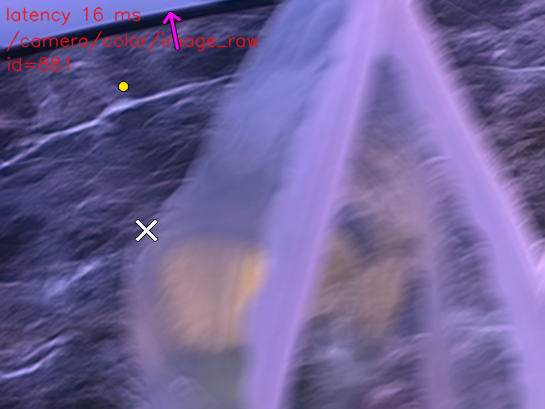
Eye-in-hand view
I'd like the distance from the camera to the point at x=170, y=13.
approximately 20.9 inches
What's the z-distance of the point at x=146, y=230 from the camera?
approximately 16.4 inches
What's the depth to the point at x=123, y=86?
approximately 18.8 inches
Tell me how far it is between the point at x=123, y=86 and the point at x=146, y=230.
approximately 5.6 inches
